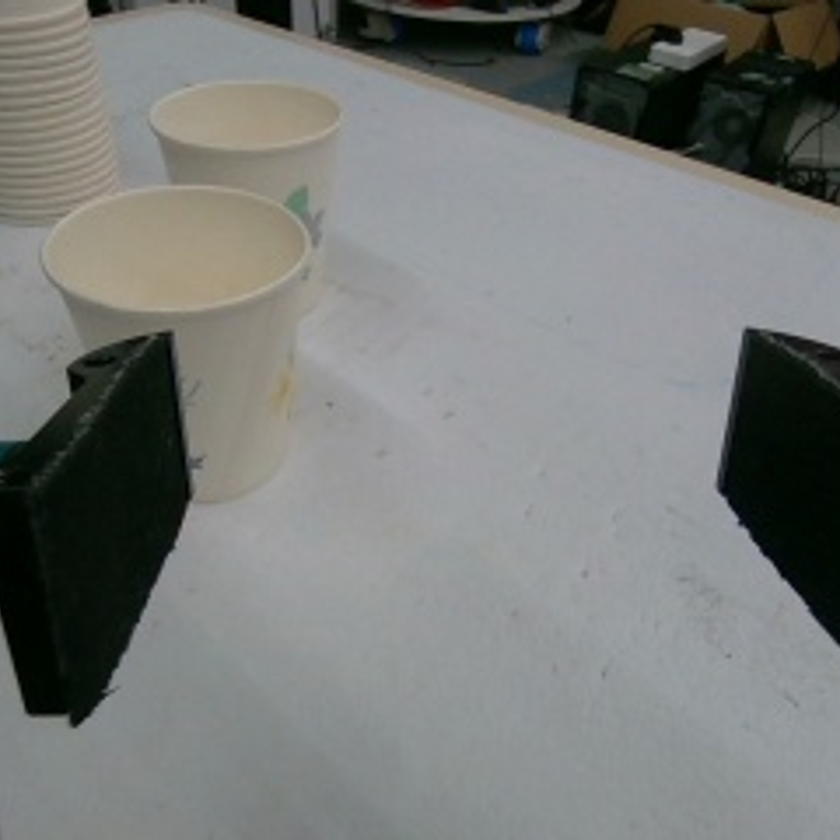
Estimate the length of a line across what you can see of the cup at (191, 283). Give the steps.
True size: about 8.4 cm
Edge pixels: (125, 194), (290, 416)
Size in the image = sqrt((290 - 125)^2 + (416 - 194)^2) = 277 px
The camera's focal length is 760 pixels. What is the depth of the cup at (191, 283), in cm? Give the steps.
Depth = focal length * true size / size in the image = 760 * 8.4 / 277 = 23.0 cm
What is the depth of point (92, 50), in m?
0.364
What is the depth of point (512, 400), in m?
0.291
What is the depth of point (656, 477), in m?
0.264
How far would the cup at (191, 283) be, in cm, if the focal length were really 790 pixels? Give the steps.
Depth = focal length * true size / size in the image = 790 * 8.4 / 277 = 24.0 cm
